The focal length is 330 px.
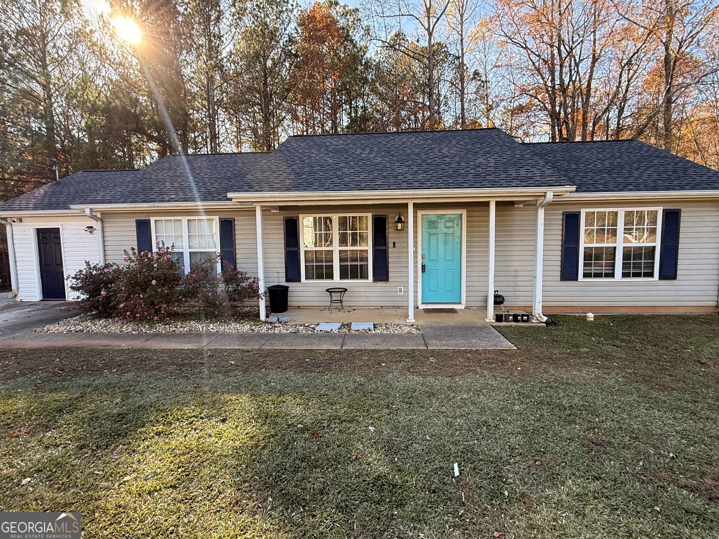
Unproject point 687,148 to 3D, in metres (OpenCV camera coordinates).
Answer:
(14.58, -5.36, 14.53)

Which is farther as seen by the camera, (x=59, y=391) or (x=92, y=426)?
(x=59, y=391)

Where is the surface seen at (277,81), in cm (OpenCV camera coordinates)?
(-390, -897, 1565)

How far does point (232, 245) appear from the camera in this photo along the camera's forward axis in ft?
26.0

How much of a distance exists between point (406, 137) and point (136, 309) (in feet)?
26.4

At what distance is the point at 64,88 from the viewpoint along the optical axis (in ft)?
43.3

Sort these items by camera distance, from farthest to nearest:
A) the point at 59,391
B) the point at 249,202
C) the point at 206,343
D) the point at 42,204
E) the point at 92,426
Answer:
the point at 42,204, the point at 249,202, the point at 206,343, the point at 59,391, the point at 92,426

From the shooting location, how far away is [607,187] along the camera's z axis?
22.8ft

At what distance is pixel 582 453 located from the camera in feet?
8.40

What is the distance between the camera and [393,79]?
1691cm

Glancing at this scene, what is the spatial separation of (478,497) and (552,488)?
1.74ft

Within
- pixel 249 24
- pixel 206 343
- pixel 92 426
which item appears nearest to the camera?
pixel 92 426

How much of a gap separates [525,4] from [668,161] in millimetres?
11480

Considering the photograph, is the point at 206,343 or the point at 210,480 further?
the point at 206,343

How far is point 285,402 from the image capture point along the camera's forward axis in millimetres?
3416

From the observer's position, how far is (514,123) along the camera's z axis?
650 inches

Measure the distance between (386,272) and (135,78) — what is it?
45.1 ft

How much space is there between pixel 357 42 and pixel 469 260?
14.7 m

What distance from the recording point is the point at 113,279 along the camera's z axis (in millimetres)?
6902

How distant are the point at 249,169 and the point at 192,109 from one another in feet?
28.4

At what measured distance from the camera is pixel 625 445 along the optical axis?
2664 mm

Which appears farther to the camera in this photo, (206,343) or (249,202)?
(249,202)

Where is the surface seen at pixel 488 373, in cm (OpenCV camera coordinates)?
(164, 132, 416)
